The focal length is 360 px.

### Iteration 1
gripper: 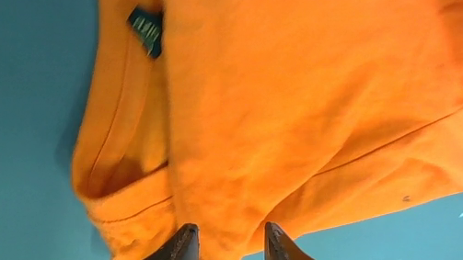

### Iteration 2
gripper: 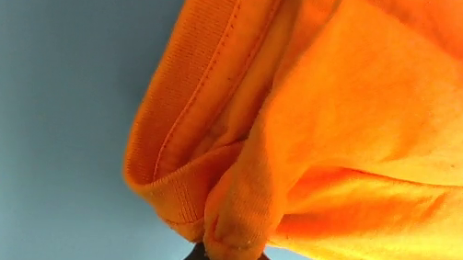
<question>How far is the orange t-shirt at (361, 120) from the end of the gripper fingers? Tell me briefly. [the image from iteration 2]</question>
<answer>Approximately 6.9 cm.</answer>
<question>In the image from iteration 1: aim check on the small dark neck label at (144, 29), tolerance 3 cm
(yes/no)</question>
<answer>no</answer>
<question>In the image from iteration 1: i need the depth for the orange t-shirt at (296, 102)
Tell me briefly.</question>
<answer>17.6 cm.</answer>
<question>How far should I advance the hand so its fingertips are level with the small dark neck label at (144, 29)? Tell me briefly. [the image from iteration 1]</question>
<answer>4.9 cm along the approach axis.</answer>
